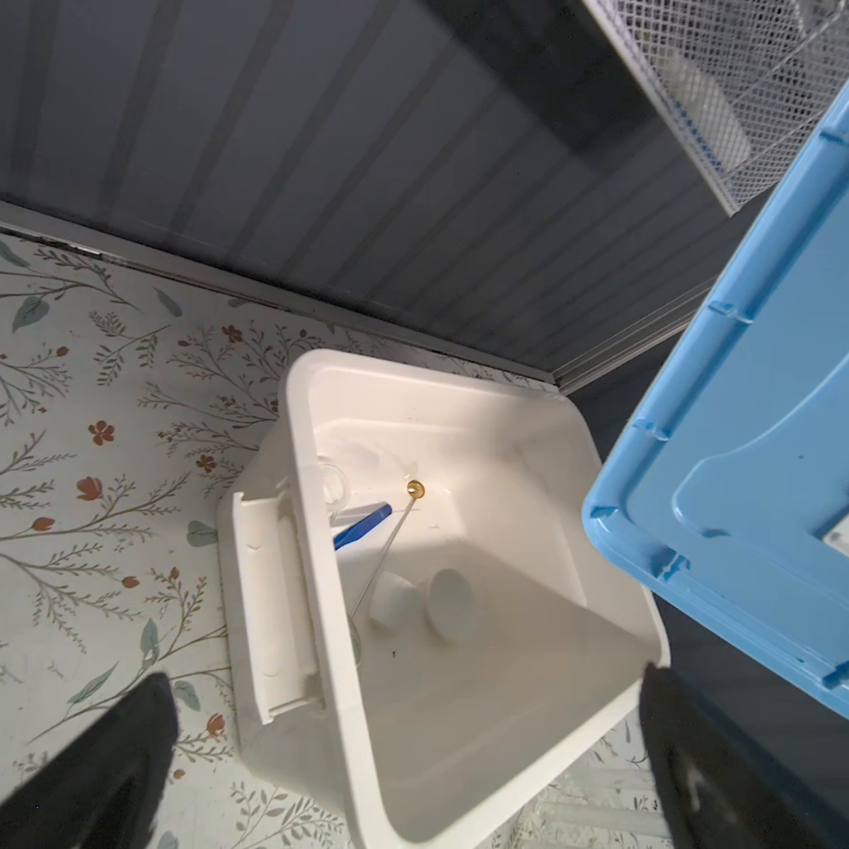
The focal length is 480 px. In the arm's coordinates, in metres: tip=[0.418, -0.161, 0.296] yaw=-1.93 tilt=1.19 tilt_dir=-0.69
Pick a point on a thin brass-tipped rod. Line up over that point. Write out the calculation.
Thin brass-tipped rod: pixel (395, 540)
Spot straight below the gripper: (98, 756)
Offset right in the image ~ 0.210 m
Offset up in the image ~ 0.172 m
Image right, in the arm's axes = (cos(yaw), sin(yaw)) = (cos(-1.93), sin(-1.93)) = (-0.352, -0.936)
Image up, in the arm's axes = (-sin(yaw), cos(yaw)) = (0.936, -0.352)
Move = offset right * image right + offset up * image up = 0.210 * (-0.352, -0.936) + 0.172 * (0.936, -0.352) = (0.087, -0.257) m
Goal = tip + move = (0.418, -0.161) + (0.087, -0.257) = (0.505, -0.418) m
Length of the move = sqrt(0.087**2 + (-0.257)**2) = 0.271 m
Lined up already (within 0.02 m)? 0.271 >= 0.02, so no
